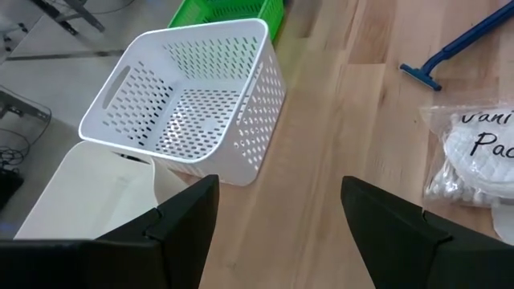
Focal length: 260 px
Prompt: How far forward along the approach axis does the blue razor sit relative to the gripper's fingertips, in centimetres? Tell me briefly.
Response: Looks like 14.8 cm.

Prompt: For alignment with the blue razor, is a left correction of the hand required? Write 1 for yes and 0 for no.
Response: 0

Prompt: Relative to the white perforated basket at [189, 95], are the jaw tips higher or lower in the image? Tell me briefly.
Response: In the image, the jaw tips appear lower than the white perforated basket at [189, 95].

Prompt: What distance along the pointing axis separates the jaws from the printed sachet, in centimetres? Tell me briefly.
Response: Approx. 5.7 cm.

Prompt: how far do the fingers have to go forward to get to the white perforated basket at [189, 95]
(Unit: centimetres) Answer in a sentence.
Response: It's 26.1 cm.

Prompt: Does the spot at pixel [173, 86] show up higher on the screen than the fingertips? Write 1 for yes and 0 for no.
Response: 1.

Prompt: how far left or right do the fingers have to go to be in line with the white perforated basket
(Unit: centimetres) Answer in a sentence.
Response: My estimate is 10.6 cm left.

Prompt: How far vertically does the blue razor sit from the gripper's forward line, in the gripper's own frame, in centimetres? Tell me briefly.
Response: 5.9 cm up in the wrist view.

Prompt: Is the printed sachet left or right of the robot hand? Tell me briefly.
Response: Should be right.

